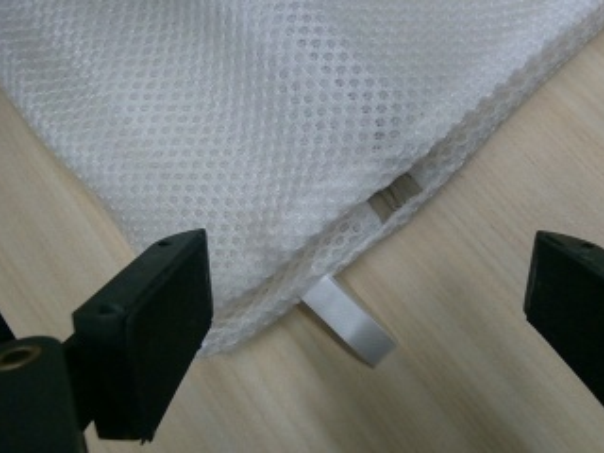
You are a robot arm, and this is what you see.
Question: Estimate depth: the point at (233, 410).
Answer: 5.1 inches

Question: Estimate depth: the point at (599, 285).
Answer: 2.6 inches

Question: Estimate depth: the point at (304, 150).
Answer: 4.9 inches

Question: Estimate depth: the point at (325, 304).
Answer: 4.9 inches

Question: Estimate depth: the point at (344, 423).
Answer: 4.9 inches

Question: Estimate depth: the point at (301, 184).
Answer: 4.9 inches

